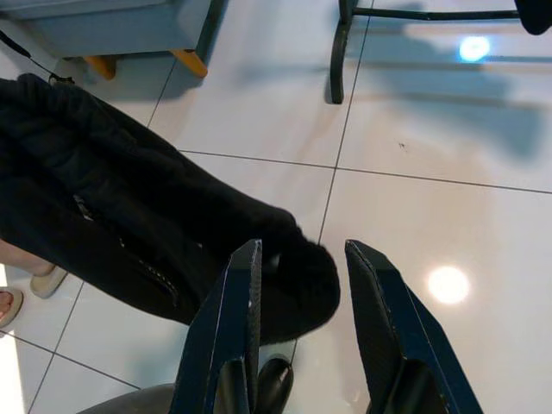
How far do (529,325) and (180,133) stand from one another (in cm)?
92.6

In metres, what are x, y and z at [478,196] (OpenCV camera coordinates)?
(0.430, -0.016, 0.734)

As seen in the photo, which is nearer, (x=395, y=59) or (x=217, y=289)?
(x=217, y=289)

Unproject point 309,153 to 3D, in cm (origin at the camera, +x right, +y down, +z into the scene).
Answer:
(8.5, -12.4, 87.2)

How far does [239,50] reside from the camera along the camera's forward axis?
1057 millimetres

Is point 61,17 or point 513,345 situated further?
point 61,17

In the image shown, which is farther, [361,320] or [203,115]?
[203,115]

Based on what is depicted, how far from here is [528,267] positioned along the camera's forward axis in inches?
26.06

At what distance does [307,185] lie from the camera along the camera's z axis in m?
0.84

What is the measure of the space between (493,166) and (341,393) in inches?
22.37

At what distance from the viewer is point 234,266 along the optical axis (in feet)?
0.29

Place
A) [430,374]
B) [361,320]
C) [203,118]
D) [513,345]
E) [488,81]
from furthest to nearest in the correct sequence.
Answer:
[203,118] → [488,81] → [513,345] → [361,320] → [430,374]

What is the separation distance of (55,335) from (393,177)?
931 mm

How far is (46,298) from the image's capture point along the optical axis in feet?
3.08

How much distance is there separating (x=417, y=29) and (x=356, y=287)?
1.00m

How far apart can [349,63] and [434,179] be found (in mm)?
391

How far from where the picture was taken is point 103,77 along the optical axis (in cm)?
118.7

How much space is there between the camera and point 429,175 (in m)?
0.78

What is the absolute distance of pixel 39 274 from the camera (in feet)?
3.04

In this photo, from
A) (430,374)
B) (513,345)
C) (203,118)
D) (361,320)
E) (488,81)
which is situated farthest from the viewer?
(203,118)

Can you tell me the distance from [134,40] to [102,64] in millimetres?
320

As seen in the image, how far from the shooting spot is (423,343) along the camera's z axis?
7.0cm

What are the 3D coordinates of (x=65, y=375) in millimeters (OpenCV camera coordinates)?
(-511, 421, 852)
